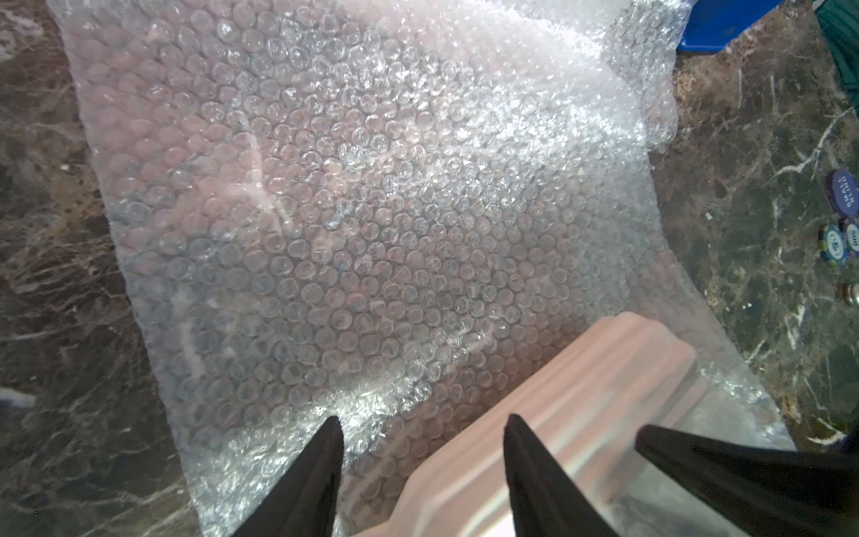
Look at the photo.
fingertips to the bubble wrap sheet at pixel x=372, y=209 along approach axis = 0.095m
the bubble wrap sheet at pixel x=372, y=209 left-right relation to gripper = Left
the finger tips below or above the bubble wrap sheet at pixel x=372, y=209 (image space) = Below
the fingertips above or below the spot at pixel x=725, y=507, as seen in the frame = Above
